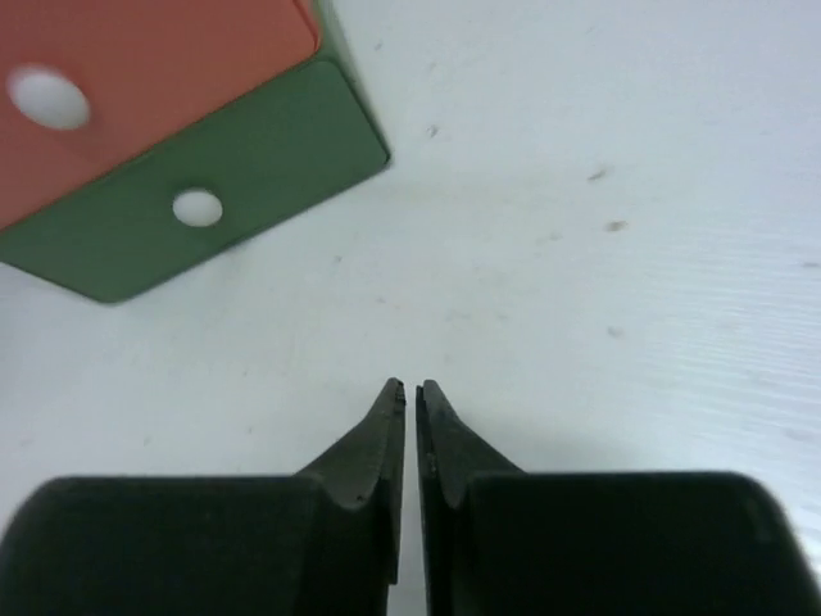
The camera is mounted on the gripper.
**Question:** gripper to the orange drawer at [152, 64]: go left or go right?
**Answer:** left

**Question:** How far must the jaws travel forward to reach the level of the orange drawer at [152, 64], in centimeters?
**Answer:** 9.0 centimeters

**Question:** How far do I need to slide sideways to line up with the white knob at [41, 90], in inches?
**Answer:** left 4.7 inches

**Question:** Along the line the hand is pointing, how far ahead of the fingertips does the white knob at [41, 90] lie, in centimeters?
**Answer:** 8.1 centimeters

